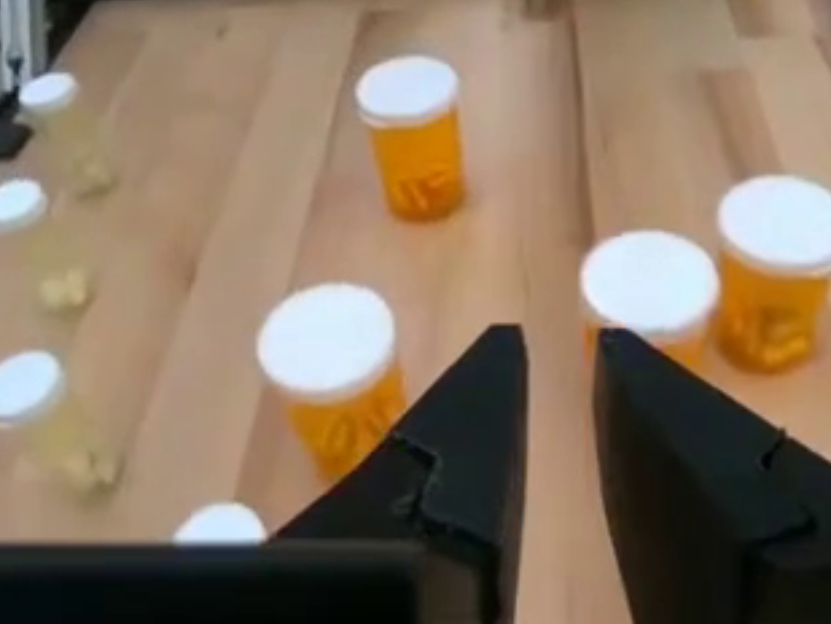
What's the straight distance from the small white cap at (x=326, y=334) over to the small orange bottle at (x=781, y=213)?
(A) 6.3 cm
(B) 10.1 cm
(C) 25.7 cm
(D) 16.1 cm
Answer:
D
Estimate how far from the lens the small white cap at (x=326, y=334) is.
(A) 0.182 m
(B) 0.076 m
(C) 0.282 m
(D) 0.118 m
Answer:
C
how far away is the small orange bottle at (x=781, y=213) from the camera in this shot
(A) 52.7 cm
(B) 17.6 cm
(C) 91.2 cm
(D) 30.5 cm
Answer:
D
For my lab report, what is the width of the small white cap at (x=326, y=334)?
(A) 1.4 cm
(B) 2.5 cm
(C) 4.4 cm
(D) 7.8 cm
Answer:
C
